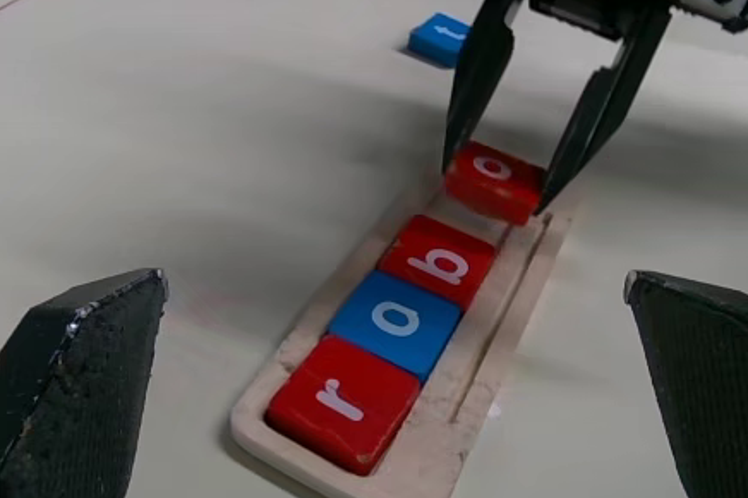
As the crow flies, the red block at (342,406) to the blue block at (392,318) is 3.5 centimetres.
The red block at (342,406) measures 3.1 centimetres across.
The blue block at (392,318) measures 3.1 centimetres across.
